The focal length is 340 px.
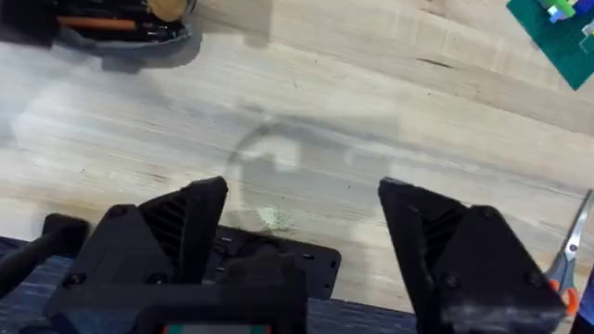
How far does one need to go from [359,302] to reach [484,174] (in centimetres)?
25.3

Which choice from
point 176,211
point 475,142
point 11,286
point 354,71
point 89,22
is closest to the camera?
point 176,211

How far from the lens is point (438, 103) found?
45.7 cm

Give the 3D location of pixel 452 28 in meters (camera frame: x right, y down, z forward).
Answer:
(0.199, -0.176, 0.446)

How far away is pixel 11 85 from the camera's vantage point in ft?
1.279

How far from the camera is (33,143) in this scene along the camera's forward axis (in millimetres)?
400

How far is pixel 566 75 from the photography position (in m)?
0.471

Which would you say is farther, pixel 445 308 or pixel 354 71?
pixel 354 71

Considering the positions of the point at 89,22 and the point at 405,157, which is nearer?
the point at 89,22

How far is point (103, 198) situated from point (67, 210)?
45mm

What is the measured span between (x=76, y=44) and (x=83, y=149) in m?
0.122

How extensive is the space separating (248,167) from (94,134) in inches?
7.39

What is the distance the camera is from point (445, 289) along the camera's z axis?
104mm

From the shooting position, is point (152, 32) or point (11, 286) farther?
point (152, 32)

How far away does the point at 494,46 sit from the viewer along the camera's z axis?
456 mm

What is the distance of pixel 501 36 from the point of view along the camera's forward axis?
1.494 ft

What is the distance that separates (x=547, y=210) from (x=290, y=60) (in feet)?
1.414

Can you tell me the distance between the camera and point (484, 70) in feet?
1.505

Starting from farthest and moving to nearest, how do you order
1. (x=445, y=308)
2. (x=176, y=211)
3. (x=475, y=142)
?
(x=475, y=142) → (x=176, y=211) → (x=445, y=308)

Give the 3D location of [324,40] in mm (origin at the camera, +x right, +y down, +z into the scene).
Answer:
(29, -154, 427)

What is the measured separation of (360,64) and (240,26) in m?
0.157

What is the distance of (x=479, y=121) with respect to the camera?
0.467 meters

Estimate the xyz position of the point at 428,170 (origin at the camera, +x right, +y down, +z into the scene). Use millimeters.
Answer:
(175, 11, 467)
